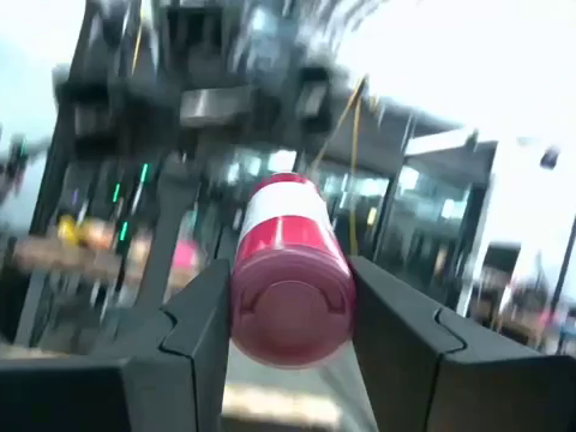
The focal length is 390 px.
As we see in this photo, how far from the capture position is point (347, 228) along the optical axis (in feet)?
14.111

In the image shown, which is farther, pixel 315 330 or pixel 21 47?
pixel 21 47

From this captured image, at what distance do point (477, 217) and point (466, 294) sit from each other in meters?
0.782

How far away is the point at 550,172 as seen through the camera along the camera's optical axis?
3.987 meters

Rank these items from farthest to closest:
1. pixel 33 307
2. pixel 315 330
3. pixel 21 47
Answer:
pixel 21 47
pixel 33 307
pixel 315 330

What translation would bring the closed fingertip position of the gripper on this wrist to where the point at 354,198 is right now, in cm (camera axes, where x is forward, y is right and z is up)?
(418.8, 70.8, 20.7)

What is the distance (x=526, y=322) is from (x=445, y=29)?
2619 mm

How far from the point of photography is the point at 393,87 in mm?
4021

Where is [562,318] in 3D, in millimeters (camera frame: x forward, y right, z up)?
(3544, 2365, -888)

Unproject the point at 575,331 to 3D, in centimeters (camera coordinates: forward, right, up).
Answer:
(324.1, 226.1, -91.4)

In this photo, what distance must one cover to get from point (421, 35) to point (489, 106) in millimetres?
1109

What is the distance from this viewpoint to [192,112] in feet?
0.867

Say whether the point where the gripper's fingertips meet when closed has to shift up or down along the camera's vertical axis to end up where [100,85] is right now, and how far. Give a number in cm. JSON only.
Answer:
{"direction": "up", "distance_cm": 9.9}

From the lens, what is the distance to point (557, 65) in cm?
351.2

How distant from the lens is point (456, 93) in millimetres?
3995

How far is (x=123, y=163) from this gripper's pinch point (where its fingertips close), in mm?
183

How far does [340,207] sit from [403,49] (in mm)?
1647

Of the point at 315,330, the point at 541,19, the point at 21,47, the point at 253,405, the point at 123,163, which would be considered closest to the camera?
the point at 315,330

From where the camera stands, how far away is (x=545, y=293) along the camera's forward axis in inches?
150.55

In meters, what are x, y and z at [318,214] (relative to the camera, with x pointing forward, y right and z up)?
(0.121, 0.009, 0.001)

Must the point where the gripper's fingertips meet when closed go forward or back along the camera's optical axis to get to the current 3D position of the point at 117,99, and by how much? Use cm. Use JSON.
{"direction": "forward", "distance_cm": 12.5}

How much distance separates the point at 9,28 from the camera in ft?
9.560

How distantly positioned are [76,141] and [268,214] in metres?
0.182

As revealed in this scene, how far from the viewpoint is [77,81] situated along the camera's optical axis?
0.755 ft

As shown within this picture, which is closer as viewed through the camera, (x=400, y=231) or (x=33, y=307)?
(x=33, y=307)

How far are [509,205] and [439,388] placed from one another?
179.86 inches
